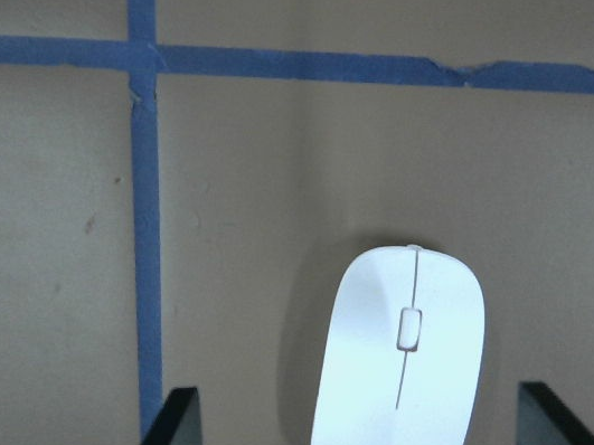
Point (270, 126) is at a depth of 18.9 centimeters.
Point (239, 386) appears at a camera distance of 22.1 centimeters.
Point (507, 323) is at a depth of 20.4 centimeters.
Straight-line distance, point (515, 98) to point (409, 205): 5.3 centimeters.
In the depth comparison of point (515, 98) and point (153, 273), the closer one is point (515, 98).
distance from point (239, 386) to point (497, 208) is roughly 12.7 centimeters
Measured from the camera, point (497, 208) is 19.2 centimeters away.
